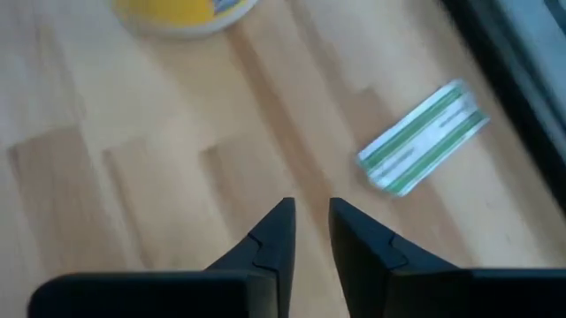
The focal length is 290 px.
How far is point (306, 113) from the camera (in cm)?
17.2
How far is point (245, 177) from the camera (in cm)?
16.2
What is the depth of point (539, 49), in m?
0.176
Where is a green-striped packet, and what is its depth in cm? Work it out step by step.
Position in the image: (403, 155)
Endpoints: (405, 117), (441, 162)
Apparent size = √((441 − 405)² + (162 − 117)²) = 58 px
True size ≈ 3.5 cm
Distance from the camera = focal length × true size ÷ apparent size = 290 × 3.5 ÷ 58 = 17.5 cm
